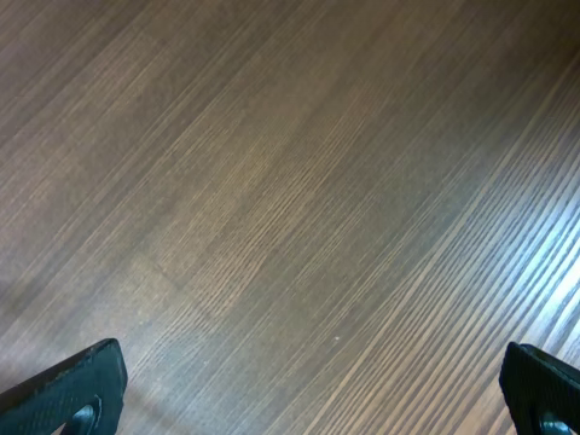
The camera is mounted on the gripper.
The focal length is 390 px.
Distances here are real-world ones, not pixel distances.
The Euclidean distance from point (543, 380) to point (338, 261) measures 11.2 inches.
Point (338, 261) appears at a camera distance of 14.2 inches.
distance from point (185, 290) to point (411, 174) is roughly 9.3 inches
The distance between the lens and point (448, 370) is 13.4 inches.
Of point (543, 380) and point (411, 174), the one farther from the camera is point (411, 174).
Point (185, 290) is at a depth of 14.6 inches.
